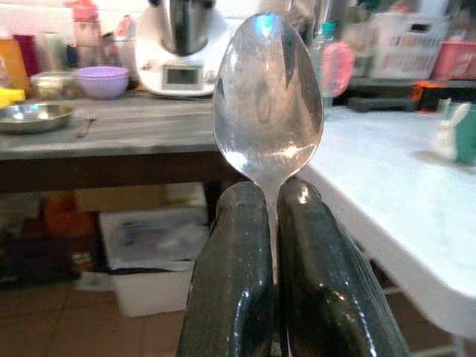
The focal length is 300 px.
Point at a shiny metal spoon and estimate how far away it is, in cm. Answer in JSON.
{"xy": [268, 97], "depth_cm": 11.7}
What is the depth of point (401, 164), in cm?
50.7
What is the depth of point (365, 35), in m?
0.948
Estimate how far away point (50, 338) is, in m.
0.922
